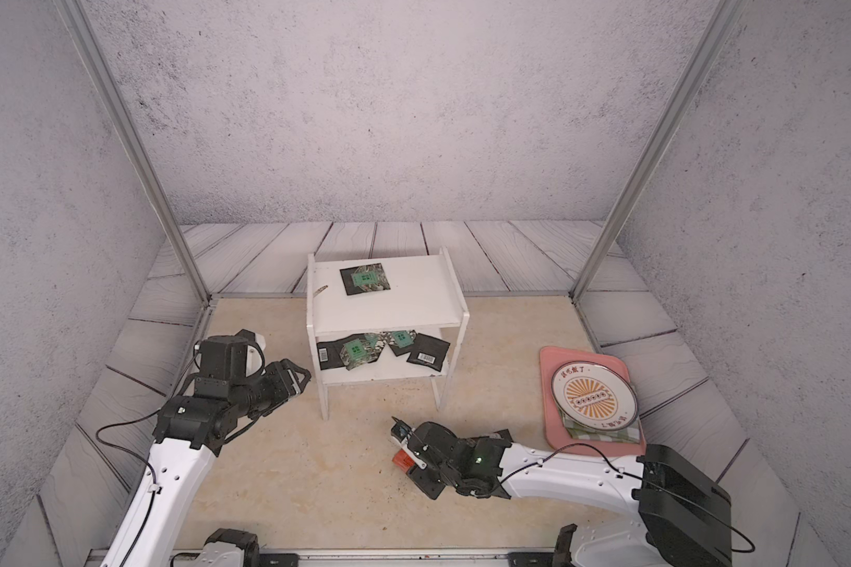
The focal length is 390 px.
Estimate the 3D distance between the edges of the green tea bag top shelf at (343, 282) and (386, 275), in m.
0.089
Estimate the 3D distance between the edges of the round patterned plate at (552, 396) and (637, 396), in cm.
20.7
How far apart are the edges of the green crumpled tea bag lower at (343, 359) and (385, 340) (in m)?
0.108
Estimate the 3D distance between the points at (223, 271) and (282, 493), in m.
0.684
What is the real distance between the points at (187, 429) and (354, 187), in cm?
73.5
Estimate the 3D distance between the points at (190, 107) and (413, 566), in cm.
106.5
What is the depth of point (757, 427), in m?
0.699
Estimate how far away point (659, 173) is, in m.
0.924
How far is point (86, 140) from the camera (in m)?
0.770
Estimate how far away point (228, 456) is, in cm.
91.0
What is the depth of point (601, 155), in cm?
94.3
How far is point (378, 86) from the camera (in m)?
0.838
